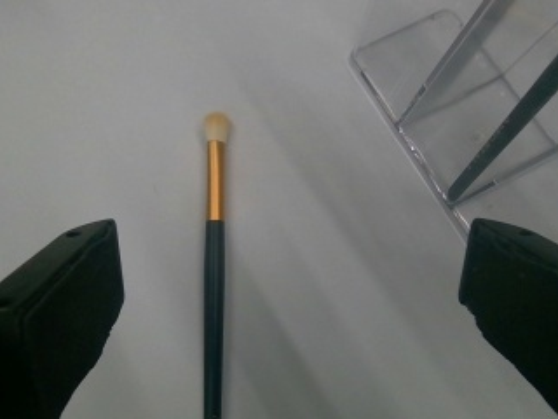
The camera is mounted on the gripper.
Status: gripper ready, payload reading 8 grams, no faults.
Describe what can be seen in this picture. A makeup brush with a dark handle lies on a pale surface between two black gripper fingers, with part of a clear plastic organizer at the top right.
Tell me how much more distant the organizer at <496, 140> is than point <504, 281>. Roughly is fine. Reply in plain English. Roughly 63 millimetres farther from the camera.
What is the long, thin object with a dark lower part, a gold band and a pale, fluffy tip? A makeup brush.
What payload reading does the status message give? The payload reading is 8 grams.
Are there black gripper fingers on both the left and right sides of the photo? Yes, one on each side.
